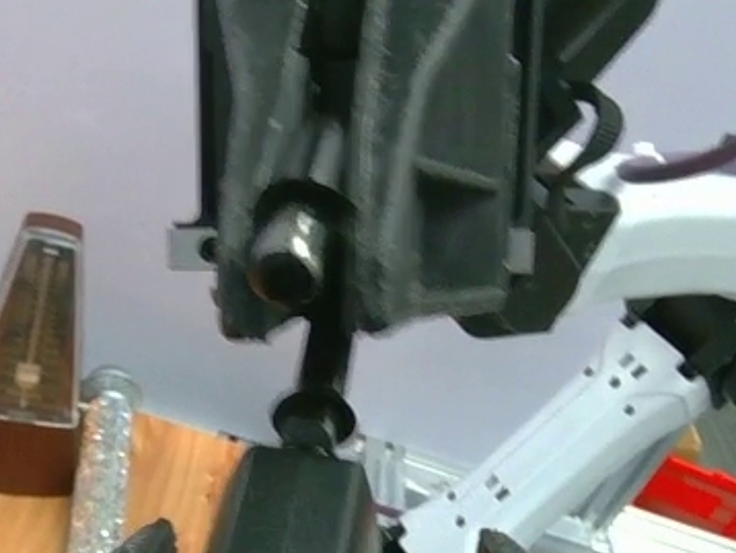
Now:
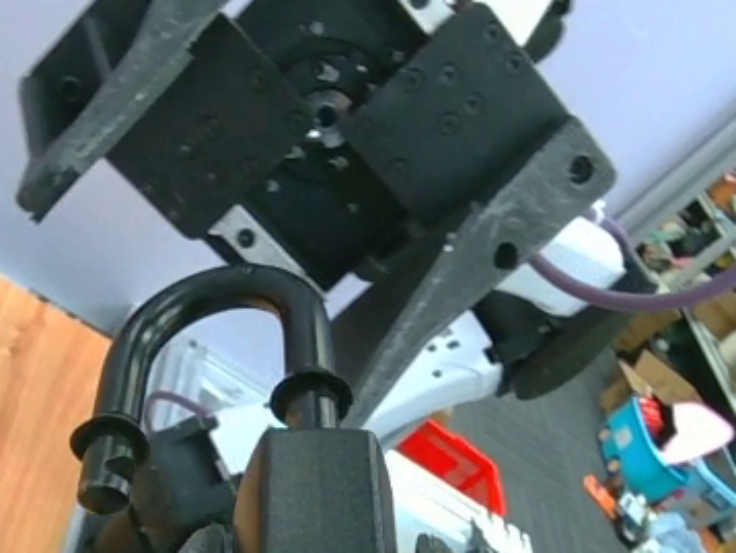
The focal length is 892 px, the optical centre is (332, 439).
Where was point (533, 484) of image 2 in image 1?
out of view
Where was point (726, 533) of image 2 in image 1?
out of view
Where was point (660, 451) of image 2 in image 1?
out of view
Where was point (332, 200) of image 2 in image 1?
hidden
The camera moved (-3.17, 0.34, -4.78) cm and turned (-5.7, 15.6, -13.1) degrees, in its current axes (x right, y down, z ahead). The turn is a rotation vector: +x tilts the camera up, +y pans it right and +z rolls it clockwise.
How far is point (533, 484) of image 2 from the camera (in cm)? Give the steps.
In image 1: out of view, so can't triangulate
Depth by eye: about 333.0 cm
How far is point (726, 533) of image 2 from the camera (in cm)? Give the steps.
In image 1: out of view, so can't triangulate
Depth by eye: about 391.8 cm
